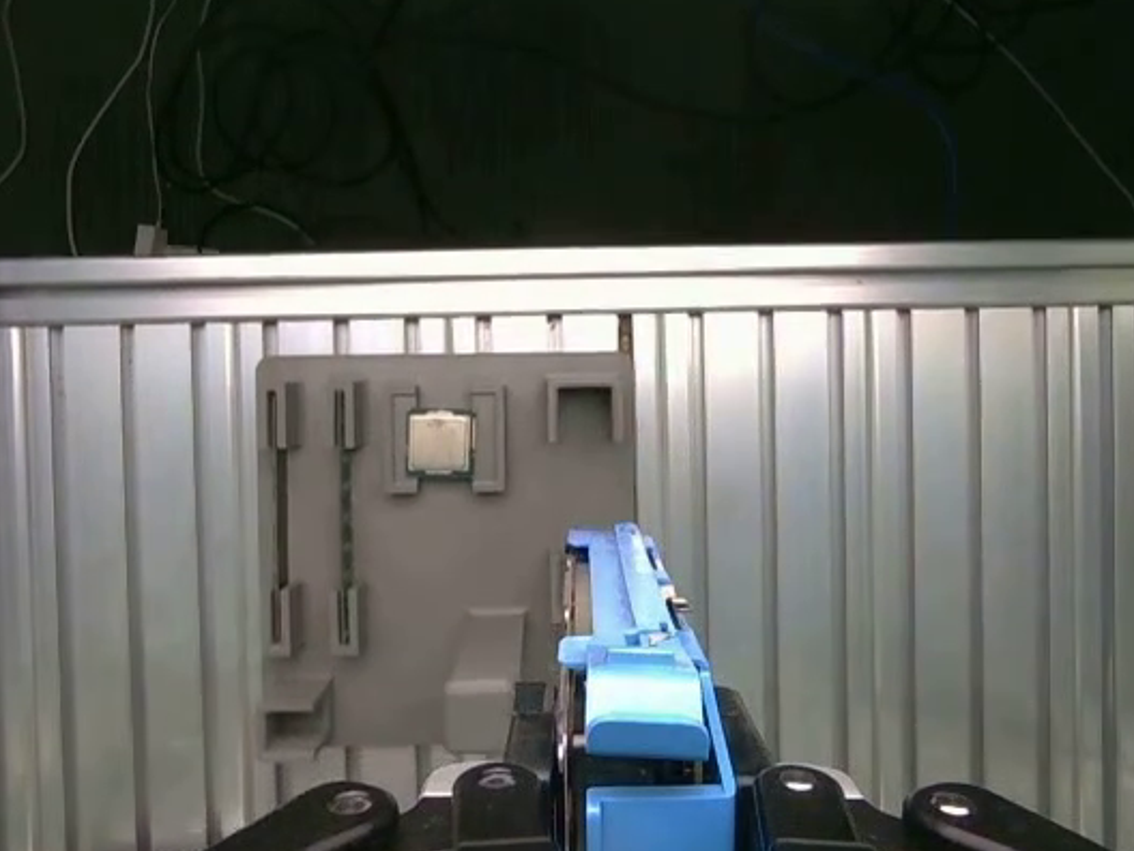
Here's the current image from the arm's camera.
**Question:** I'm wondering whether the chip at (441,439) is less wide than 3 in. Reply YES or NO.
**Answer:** YES

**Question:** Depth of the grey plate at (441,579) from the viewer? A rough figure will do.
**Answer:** 18 in

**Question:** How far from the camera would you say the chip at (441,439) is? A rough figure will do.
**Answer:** 18 in

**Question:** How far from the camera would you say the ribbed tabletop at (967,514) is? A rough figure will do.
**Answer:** 19 in

